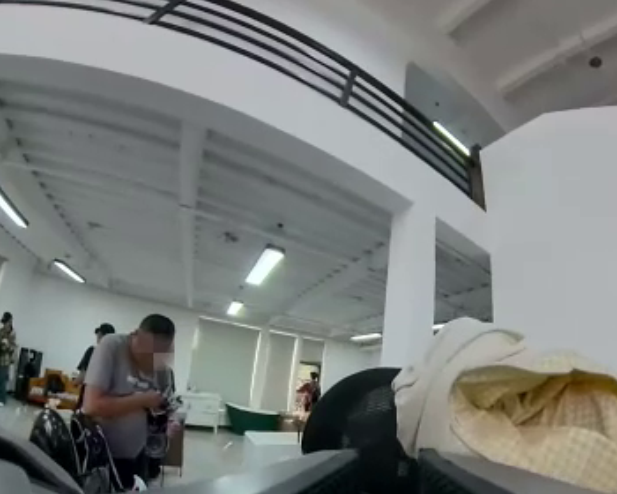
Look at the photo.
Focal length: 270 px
- Check: point (x=386, y=246) nearer than 6.6 m to camera? Return a boolean.
- True
- Check: point (x=161, y=136) nearer than 1 m to camera? Return a boolean.
- False
- Check: point (x=473, y=286) nearer than 5.5 m to camera? Return a boolean.
- True
- Check: point (x=356, y=265) nearer than 5 m to camera? Return a boolean.
- True
- Check: point (x=339, y=193) nearer than 5 m to camera? Return a boolean.
- True
- Check: point (x=312, y=217) nearer than 2 m to camera? Return a boolean.
- False
- Tell me how far into the scene point (x=291, y=309) sits, measured from the camera.
- It's roughly 5.08 m from the lens.
- Please compute the straight-line distance between point (x=312, y=217) and point (x=339, y=193).
- About 0.47 m apart.
